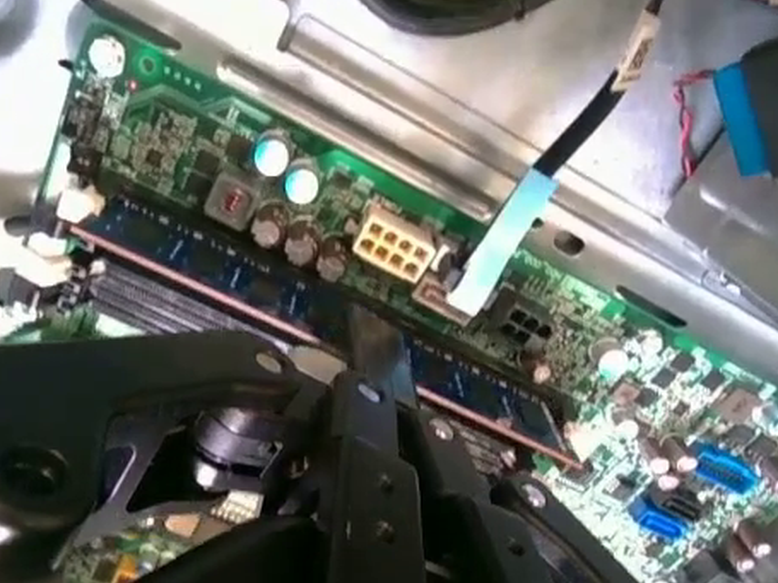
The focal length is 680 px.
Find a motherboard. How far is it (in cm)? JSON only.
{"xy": [206, 209], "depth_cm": 16.4}
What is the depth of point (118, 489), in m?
0.09
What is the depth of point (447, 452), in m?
0.12
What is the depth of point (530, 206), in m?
0.15
